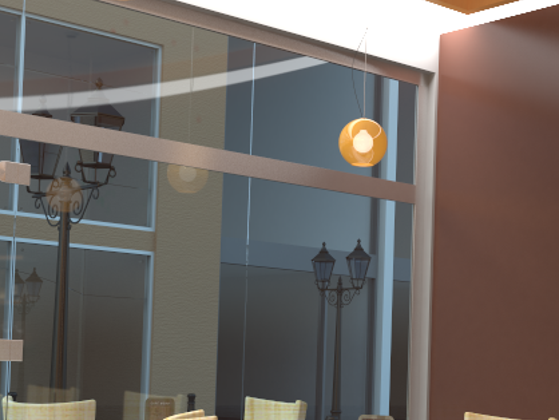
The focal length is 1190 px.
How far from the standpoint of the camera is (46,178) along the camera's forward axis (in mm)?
7001

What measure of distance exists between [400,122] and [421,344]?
1.66m

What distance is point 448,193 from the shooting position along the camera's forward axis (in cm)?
879

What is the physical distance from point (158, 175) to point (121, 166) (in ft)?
0.88

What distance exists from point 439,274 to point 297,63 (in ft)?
6.19

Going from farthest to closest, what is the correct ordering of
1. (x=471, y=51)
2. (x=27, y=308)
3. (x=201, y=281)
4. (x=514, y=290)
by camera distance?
(x=471, y=51)
(x=514, y=290)
(x=201, y=281)
(x=27, y=308)

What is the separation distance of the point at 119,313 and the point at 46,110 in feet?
4.14

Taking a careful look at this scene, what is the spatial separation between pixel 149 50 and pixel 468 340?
3039 millimetres

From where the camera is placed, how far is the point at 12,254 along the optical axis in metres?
6.83

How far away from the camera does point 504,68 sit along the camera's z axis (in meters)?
8.50

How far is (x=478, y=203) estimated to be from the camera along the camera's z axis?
337 inches

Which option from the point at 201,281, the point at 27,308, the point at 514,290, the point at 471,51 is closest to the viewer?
the point at 27,308

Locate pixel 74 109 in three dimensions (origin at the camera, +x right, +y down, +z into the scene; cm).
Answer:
(-119, -58, 715)

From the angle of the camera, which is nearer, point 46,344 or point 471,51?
point 46,344

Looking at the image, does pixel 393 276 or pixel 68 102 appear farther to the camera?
pixel 393 276

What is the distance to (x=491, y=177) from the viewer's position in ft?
27.8

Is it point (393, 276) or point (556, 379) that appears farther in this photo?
point (393, 276)

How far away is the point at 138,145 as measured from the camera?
740 cm

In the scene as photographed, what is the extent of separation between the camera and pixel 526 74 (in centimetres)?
834

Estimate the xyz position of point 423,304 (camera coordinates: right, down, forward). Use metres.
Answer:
(1.08, 0.70, 8.83)

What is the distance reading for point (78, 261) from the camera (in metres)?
7.08

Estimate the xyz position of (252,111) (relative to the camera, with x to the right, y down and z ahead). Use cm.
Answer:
(-18, -64, 798)

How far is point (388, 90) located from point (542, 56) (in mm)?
1179
